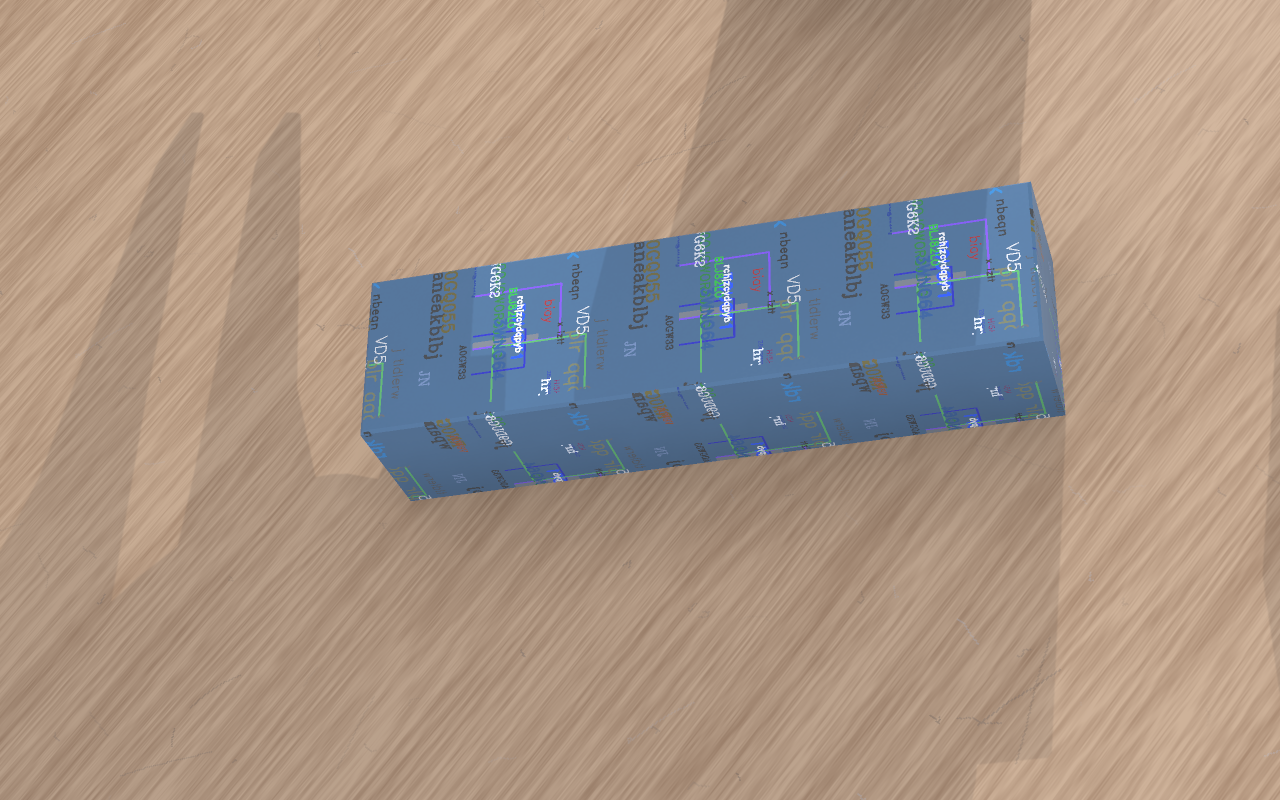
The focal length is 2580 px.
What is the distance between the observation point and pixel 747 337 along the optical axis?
2.123 feet

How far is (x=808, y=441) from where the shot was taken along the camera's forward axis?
667 millimetres

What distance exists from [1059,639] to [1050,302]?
0.289 feet

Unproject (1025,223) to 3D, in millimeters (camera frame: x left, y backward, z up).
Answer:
(-96, -641, 44)

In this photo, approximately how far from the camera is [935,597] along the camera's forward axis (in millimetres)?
640

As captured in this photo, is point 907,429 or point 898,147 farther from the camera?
point 898,147

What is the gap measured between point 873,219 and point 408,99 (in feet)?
0.588

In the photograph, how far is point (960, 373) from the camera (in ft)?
2.090

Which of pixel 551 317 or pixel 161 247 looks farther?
pixel 161 247

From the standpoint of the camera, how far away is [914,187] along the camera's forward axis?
70.3 cm

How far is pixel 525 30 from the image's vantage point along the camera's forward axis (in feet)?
2.531

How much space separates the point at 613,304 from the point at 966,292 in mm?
92

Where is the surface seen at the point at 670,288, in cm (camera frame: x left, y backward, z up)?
(-0.8, -66.1, 2.9)

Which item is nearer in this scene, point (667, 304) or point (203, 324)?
point (667, 304)

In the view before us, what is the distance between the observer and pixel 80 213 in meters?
0.786

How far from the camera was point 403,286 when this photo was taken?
0.686 meters

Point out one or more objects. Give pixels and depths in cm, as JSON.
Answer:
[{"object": "box", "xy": [716, 345], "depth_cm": 64.9}]

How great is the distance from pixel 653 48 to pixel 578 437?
5.66 inches
